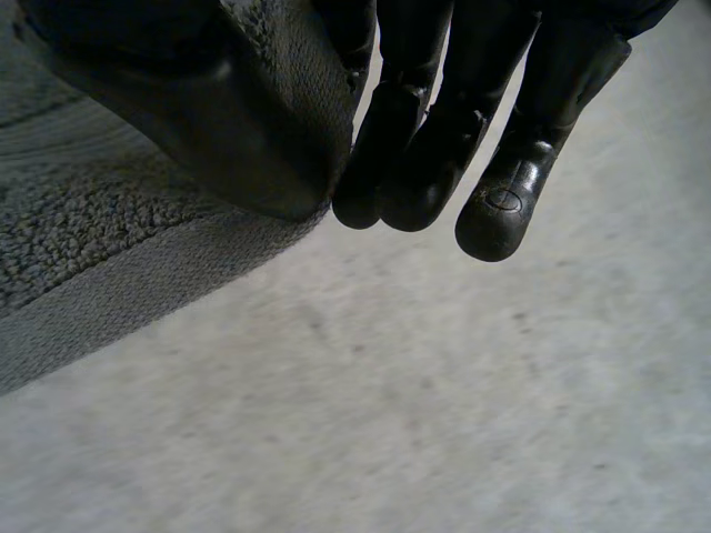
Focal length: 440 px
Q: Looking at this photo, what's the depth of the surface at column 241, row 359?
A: 53.6 centimetres
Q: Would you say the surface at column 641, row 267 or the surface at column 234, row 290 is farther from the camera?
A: the surface at column 641, row 267
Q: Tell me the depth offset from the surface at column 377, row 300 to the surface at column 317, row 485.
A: -8.3 centimetres
